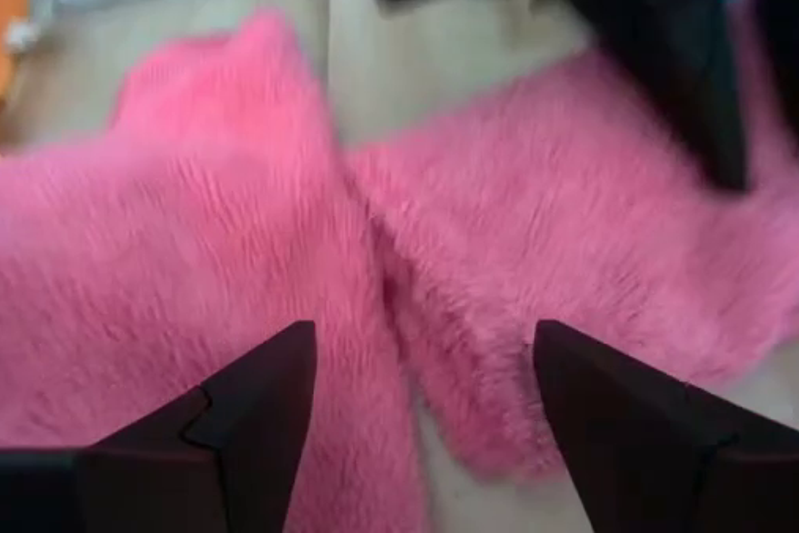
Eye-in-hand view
1. How far forward along the gripper's axis does the pink towel near (421, 331) sit relative to the gripper's fingertips?
Around 0.012 metres.
2. In which direction and by how much should the end effector translate sideways to align with the pink towel near (421, 331)?
Left: 0.002 metres.
